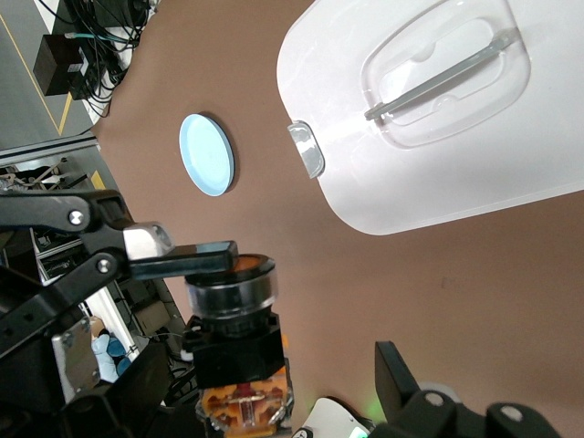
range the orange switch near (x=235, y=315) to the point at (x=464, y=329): 438 millimeters
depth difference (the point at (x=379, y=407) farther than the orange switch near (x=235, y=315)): 512 millimeters
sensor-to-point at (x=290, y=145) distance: 631 millimeters
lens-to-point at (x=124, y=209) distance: 245 millimeters
